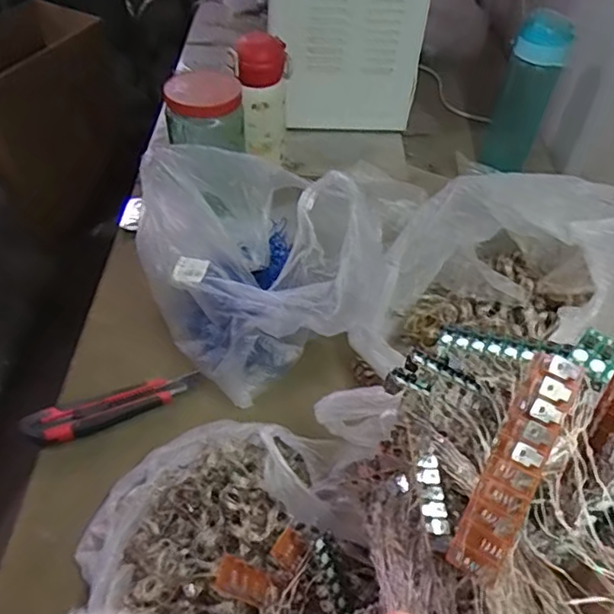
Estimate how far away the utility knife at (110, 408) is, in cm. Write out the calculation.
Edge pixels: (19, 428), (201, 378)
True size across the view ≈ 19.4 cm
Apparent size = √((201 - 19)² + (428 - 378)²) = 189 px
Focal length ≈ 590 px
Depth = focal length × true size / apparent size = 590 × 19.4 / 189 = 60.6 cm
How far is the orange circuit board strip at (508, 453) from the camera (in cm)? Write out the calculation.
Edge pixels: (562, 357), (469, 570)
True size across the view ≈ 9.3 cm
Apparent size = √((562 - 469)² + (570 - 357)²) = 232 px
Depth = focal length × true size / apparent size = 590 × 9.3 / 232 = 23.7 cm
